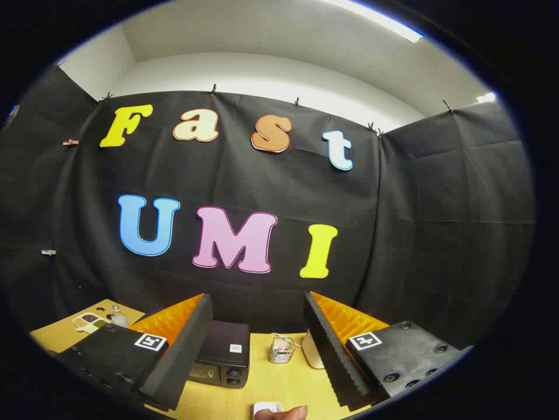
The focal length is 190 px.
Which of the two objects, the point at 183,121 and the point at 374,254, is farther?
the point at 374,254

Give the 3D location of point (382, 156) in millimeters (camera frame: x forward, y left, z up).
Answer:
(1045, -665, 390)

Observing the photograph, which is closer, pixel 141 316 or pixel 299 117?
pixel 141 316

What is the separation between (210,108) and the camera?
0.83 meters

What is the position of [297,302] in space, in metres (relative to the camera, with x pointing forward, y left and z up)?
(0.820, -0.100, -0.507)

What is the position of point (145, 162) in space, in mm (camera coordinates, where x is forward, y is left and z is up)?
(720, 629, 272)

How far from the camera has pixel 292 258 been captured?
2.755 ft

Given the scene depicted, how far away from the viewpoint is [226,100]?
857 millimetres

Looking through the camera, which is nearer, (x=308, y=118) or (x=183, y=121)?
(x=183, y=121)

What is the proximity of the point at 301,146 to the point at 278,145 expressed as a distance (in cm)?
12.6

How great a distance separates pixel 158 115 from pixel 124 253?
0.84 meters

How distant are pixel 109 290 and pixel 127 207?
51.6 cm

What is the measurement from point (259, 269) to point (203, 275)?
9.83 inches

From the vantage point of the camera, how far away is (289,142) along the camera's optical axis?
913mm

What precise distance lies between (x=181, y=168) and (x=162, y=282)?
60.4 cm

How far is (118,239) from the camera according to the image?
2.114 ft

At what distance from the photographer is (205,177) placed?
789 millimetres

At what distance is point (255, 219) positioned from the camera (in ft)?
2.69

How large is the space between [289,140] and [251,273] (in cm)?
75.0

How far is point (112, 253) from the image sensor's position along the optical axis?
62.2 centimetres

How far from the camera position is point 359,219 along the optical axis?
0.96 m
